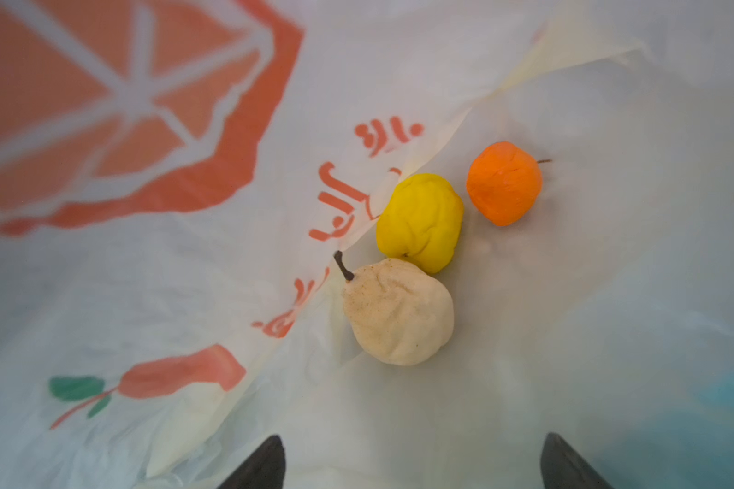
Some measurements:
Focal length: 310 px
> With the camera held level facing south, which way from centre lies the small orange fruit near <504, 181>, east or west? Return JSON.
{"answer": "west"}
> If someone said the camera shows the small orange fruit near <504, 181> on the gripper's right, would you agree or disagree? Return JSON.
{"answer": "agree"}
